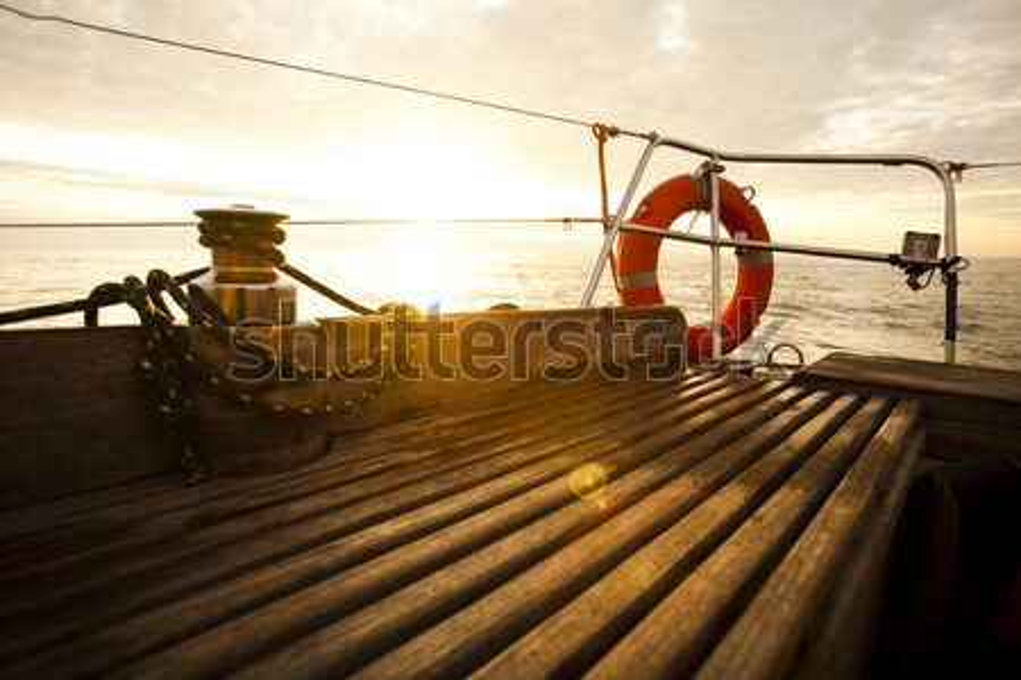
viewer distance to the brass winch: 108 centimeters
viewer distance to the orange life ring: 289 centimeters
viewer distance to the spot at pixel <940, 565>: 108 centimeters
viewer distance to the spot at pixel <248, 431>: 104 centimeters
viewer distance to the spot at pixel <525, 357>: 159 centimeters
viewer distance to the spot at pixel <198, 386>: 103 centimeters
